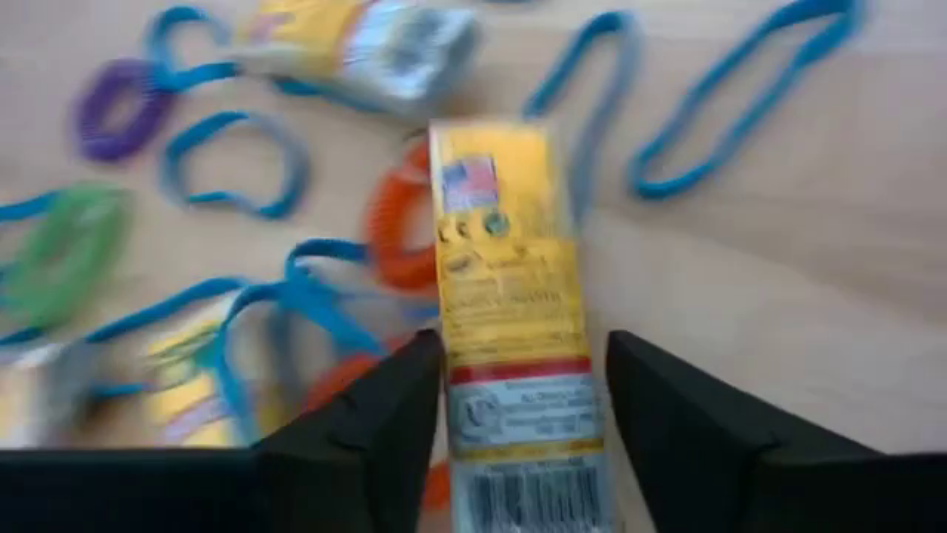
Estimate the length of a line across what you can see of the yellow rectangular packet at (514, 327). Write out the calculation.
Real size: about 3.0 cm
Endpoints: (443, 332), (585, 323)
Size in the image = sqrt((585 - 443)^2 + (332 - 323)^2) = 142 px
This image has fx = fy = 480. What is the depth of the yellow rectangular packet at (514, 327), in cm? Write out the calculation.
Distance from the camera = focal length * real size / size in the image = 480 * 3.0 / 142 = 10.1 cm
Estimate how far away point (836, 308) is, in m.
0.108
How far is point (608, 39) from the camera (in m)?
0.154
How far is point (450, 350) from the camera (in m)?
0.099
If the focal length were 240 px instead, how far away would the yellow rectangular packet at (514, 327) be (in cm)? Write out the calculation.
Distance from the camera = focal length * real size / size in the image = 240 * 3.0 / 142 = 5.1 cm
